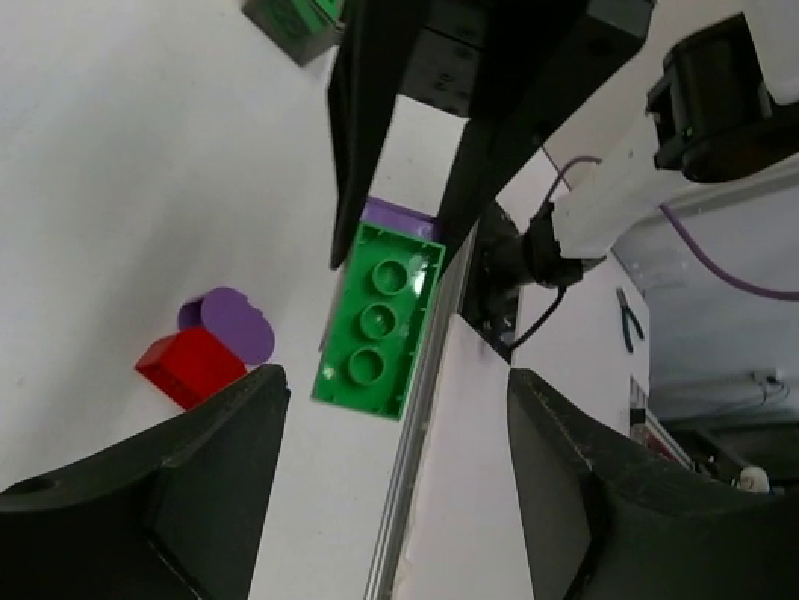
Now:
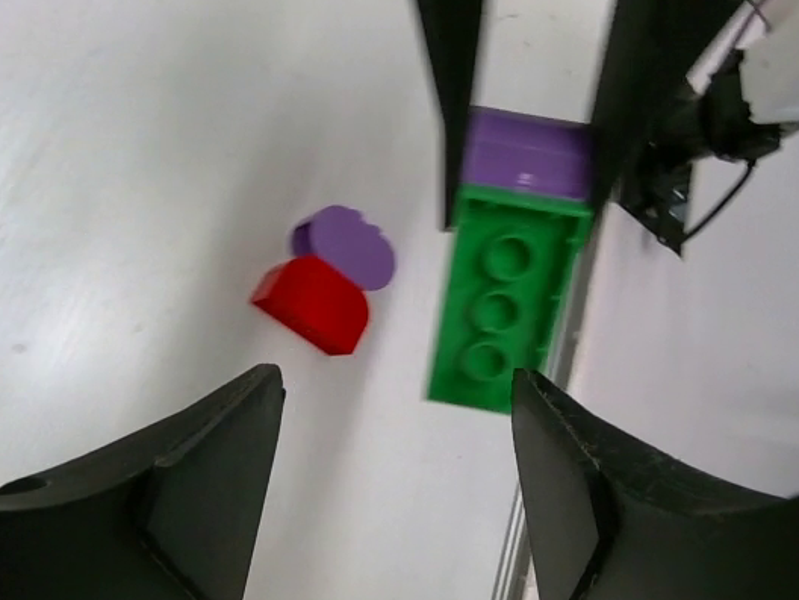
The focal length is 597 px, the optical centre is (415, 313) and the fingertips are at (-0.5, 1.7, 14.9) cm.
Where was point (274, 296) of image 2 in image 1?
[162, 362]
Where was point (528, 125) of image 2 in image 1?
[399, 211]
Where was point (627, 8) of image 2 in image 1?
[469, 139]
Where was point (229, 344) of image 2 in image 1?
[110, 406]
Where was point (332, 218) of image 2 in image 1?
[221, 298]
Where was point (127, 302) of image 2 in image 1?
[13, 357]
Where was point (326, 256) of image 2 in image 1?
[213, 331]
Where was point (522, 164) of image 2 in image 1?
[399, 222]
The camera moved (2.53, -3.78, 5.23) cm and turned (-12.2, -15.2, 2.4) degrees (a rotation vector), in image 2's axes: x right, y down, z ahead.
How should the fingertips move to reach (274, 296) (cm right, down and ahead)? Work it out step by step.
In image 1: (162, 362)
Lens distortion: small
With the camera's turn undone = (162, 362) rotated by (12.2, 15.2, -2.4) degrees = (333, 241)
Parallax in x = 333 - 274 = 59 px
Pixels from centre = 333 - 415 = -82 px
Depth = (focal length * move right - pixels from centre * move ahead) / parallax = (597 * 2.53 - (-82) * 5.23) / 59 = (1510.41 - (-428.86)) / 59 = 1939.27 / 59 = 32.9 cm
Right of the camera = (x - centre x) * depth / focal length = (274 - 415) * 32.9 / 597 = -7.8 cm
Down from the camera = (y - centre y) * depth / focal length = (296 - 313) * 32.9 / 597 = -0.9 cm
Offset = (right, down, depth) - fingertips = (-7.8, -0.9, 32.9) - (-0.5, 1.7, 14.9) = (-7.3, -2.6, 18.0) cm
Between the fingers? no
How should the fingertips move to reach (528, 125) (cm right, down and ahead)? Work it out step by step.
In image 1: (399, 211)
Lens distortion: small
With the camera's turn undone = (399, 211) rotated by (12.2, 15.2, -2.4) degrees = (557, 65)
Parallax in y = 65 - 125 = -60 px
Pixels from centre = 65 - 313 = -248 px
Depth = (focal length * move down - pixels from centre * move ahead) / parallax = (597 * (-3.78) - (-248) * 5.23) / (-60) = (-2256.66 - (-1297.04)) / (-60) = -959.62 / (-60) = 16.0 cm
Right of the camera = (x - centre x) * depth / focal length = (528 - 415) * 16.0 / 597 = 3.0 cm
Down from the camera = (y - centre y) * depth / focal length = (125 - 313) * 16.0 / 597 = -5.0 cm
Offset = (right, down, depth) - fingertips = (3.0, -5.0, 16.0) - (-0.5, 1.7, 14.9) = (3.5, -6.7, 1.1) cm
Between the fingers? no
